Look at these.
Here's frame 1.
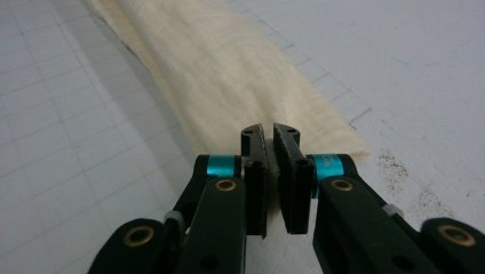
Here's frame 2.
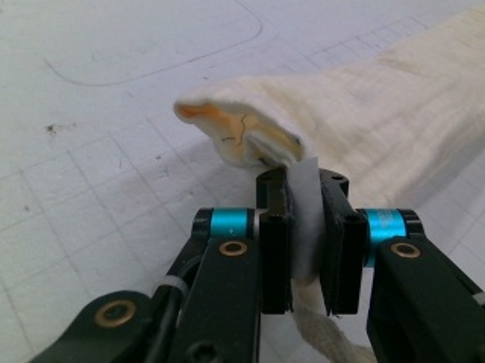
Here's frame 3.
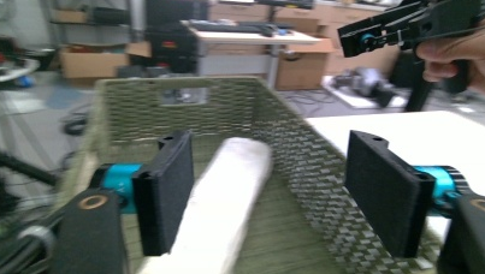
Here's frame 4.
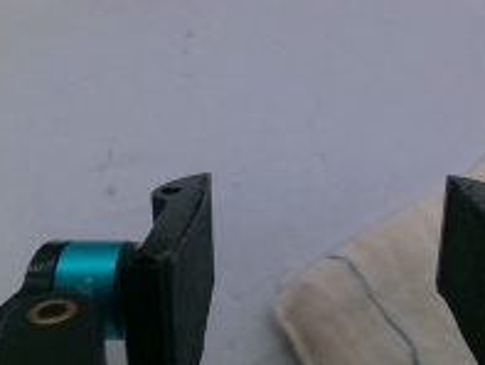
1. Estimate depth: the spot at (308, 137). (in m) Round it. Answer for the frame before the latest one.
0.32
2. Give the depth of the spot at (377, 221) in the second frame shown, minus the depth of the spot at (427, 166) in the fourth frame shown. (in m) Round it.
-0.07
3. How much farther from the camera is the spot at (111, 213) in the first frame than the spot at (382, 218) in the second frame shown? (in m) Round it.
0.04
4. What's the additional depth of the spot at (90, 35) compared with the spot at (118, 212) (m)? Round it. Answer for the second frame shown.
0.07
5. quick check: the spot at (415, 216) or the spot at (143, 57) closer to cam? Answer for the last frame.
spot at (415, 216)
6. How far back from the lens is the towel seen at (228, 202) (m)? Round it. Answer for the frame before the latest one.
0.33
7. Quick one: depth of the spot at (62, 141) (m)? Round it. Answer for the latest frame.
0.15
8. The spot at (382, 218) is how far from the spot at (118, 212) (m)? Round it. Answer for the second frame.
0.11
